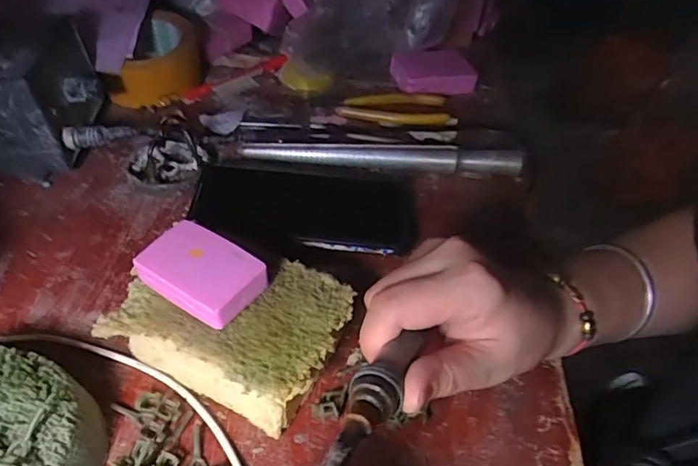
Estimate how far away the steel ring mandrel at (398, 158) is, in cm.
44.4
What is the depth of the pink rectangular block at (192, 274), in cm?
29.0
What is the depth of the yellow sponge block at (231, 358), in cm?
30.5
